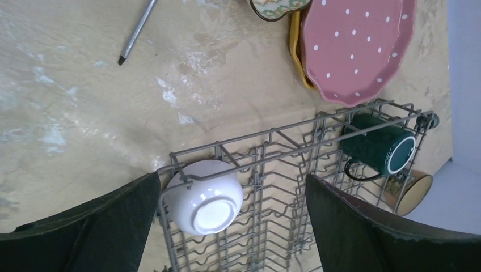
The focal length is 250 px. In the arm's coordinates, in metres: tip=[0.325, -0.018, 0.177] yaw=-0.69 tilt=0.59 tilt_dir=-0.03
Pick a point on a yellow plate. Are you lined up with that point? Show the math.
Yellow plate: at (297, 51)
Going straight down, the gripper lands at: (168, 97)
Gap right in the image ≈ 0.161 m
Gap up in the image ≈ 0.044 m
Image right, in the arm's axes = (cos(yaw), sin(yaw)) = (cos(-0.69), sin(-0.69)) = (0.771, -0.637)
Image up, in the arm's axes = (-sin(yaw), cos(yaw)) = (0.637, 0.771)
Move = gap right × image right + gap up × image up = 0.161 × (0.771, -0.637) + 0.044 × (0.637, 0.771) = (0.152, -0.069) m
New position = tip + move = (0.325, -0.018) + (0.152, -0.069) = (0.477, -0.087) m
Length of the move = √(0.152² + (-0.069)²) = 0.167 m
Lined up (within 0.02 m)? 0.167 ≥ 0.02, so no
